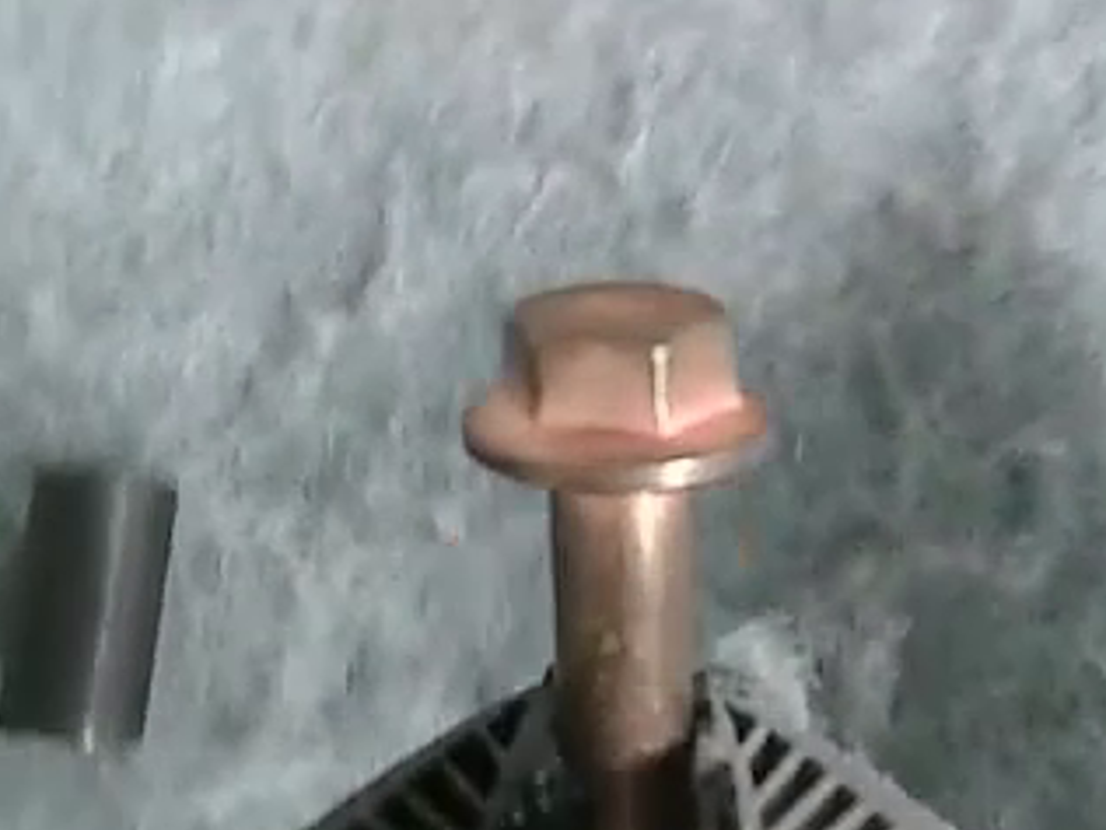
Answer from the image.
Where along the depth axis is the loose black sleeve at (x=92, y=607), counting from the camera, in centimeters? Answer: 22.0 cm
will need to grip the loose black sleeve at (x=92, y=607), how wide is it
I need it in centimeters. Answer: 2.0 cm
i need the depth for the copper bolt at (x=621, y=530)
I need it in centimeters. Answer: 11.4 cm
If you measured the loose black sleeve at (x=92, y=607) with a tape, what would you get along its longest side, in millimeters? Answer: 39 mm
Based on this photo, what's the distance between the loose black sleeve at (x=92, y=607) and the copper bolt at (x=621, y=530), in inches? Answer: 5.2 in
